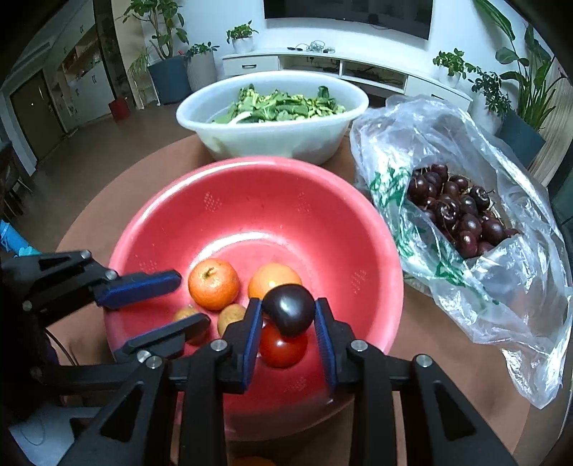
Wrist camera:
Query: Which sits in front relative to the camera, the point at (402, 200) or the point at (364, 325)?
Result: point at (364, 325)
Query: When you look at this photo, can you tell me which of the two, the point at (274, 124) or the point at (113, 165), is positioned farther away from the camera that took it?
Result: point at (113, 165)
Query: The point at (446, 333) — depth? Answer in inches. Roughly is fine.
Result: 6
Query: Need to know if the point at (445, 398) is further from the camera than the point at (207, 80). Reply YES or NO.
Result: NO.
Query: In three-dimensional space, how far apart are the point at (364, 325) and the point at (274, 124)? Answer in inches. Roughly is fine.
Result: 6
